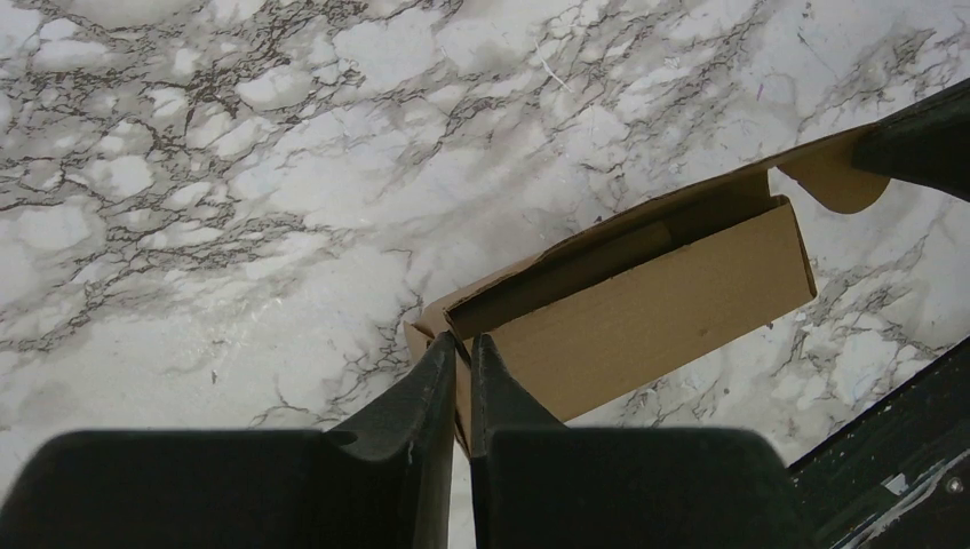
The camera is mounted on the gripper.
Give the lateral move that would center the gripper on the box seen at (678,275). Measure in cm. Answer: 8.7 centimeters right
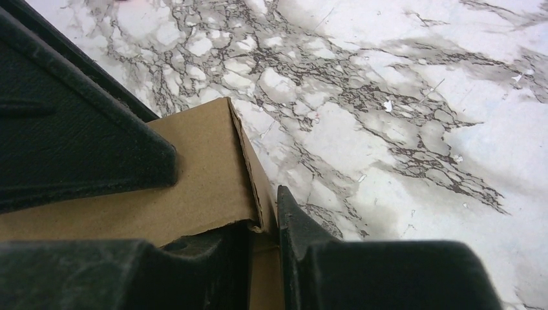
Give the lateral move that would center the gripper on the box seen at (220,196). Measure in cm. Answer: 1.2 centimeters left
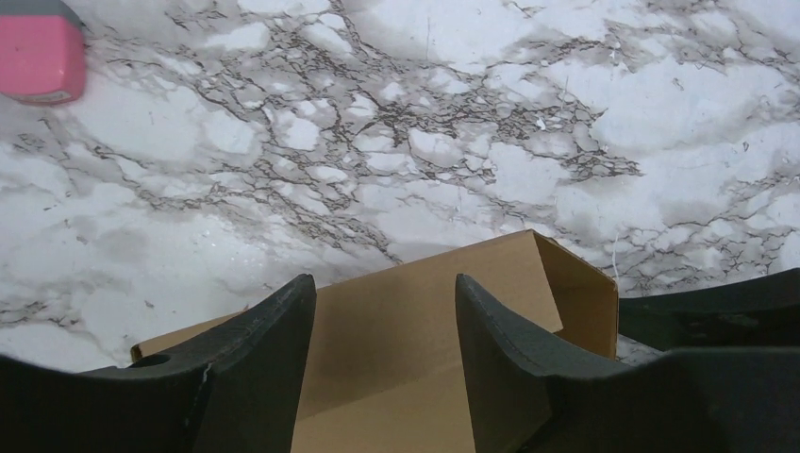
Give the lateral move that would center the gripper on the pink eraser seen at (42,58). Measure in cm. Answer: 19.0 centimeters left
